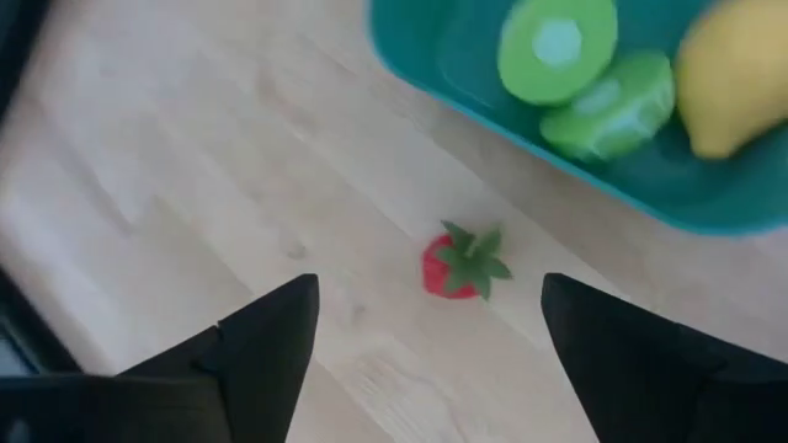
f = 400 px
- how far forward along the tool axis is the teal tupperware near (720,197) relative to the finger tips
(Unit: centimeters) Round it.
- 5 cm.
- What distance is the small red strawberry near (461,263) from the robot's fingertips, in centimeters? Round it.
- 6 cm.
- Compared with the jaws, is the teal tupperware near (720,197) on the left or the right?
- Right.
